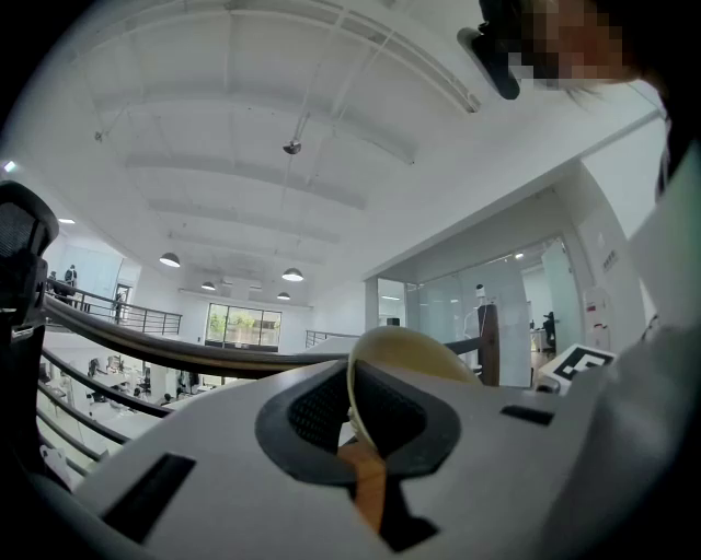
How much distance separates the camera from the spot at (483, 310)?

1.27 m.

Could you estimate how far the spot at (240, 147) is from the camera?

2.09 m.

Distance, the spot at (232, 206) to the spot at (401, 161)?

3.92 m.

